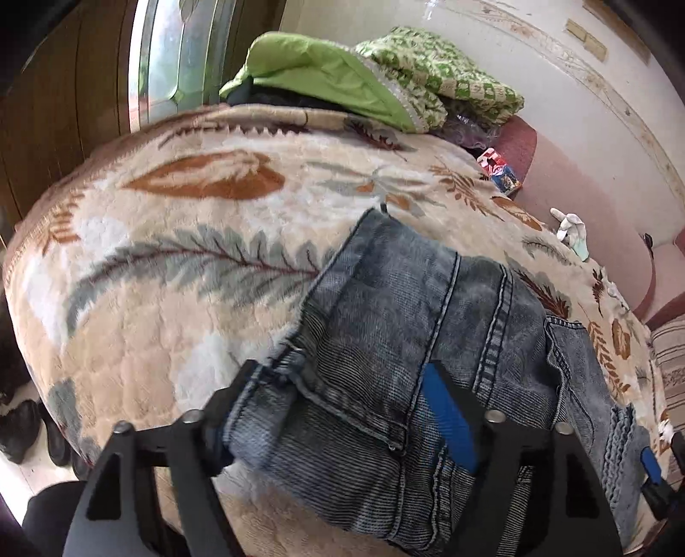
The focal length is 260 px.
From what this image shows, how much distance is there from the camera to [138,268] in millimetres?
133

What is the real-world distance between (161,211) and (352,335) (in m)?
0.180

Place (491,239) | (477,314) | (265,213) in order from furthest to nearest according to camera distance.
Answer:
(491,239)
(265,213)
(477,314)

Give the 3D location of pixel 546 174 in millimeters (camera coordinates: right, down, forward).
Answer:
(507, -297, 448)

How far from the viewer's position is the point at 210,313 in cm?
13.2

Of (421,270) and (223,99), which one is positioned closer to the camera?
(421,270)

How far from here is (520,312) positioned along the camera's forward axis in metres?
0.138

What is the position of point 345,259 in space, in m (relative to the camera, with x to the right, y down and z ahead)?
(0.002, -0.019, 0.141)

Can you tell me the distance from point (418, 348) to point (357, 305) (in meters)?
0.035

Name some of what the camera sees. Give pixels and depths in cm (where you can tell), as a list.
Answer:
- pink headboard (577, 184)
- small colourful box (501, 171): 48.9 cm
- leaf-patterned blanket (171, 239): 15.4 cm

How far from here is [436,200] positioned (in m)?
0.306

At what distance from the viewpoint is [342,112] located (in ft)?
1.264

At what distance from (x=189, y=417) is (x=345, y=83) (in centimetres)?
51.5

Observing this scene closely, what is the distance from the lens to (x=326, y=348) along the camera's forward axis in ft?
0.360

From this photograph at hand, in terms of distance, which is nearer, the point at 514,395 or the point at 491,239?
the point at 514,395

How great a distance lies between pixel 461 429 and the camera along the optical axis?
67 millimetres

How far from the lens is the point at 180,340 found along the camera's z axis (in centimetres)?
11.9

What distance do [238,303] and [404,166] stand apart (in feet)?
1.089
